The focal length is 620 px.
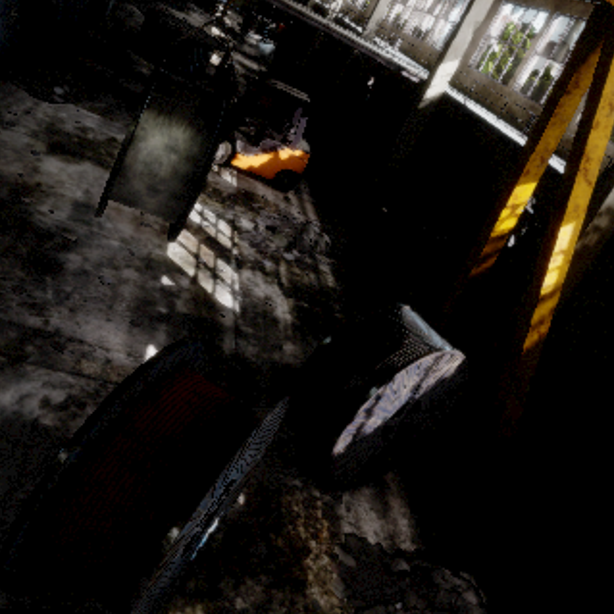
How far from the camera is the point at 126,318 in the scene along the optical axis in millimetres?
8533

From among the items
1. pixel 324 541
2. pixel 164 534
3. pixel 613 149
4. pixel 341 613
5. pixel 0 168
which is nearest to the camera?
pixel 164 534

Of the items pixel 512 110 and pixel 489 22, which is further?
pixel 489 22

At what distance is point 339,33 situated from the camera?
55.4ft

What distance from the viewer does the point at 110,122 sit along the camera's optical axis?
14.5 m

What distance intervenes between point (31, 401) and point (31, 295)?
1.86 m

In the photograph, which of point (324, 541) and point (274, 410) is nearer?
point (274, 410)

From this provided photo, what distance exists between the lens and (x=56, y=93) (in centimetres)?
1436

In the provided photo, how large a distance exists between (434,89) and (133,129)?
12.0m

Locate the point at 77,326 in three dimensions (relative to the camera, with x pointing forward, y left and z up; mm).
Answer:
(7998, 2712, -180)

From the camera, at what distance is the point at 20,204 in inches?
385

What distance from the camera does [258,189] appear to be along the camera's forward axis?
49.7 ft

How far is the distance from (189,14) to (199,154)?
33.3m

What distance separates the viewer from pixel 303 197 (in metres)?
16.2

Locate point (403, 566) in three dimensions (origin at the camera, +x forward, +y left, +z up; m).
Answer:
(6.59, -1.03, -2.64)

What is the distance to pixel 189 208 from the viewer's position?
687cm

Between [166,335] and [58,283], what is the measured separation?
1519mm

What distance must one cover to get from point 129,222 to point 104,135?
3.85 m

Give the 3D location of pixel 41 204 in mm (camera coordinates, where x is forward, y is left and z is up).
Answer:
(10031, 4017, 1628)

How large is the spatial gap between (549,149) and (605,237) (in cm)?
167

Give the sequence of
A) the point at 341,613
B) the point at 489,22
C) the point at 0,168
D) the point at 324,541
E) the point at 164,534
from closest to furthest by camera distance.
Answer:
the point at 164,534 < the point at 341,613 < the point at 324,541 < the point at 0,168 < the point at 489,22

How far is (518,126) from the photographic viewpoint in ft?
55.9

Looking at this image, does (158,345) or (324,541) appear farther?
(158,345)
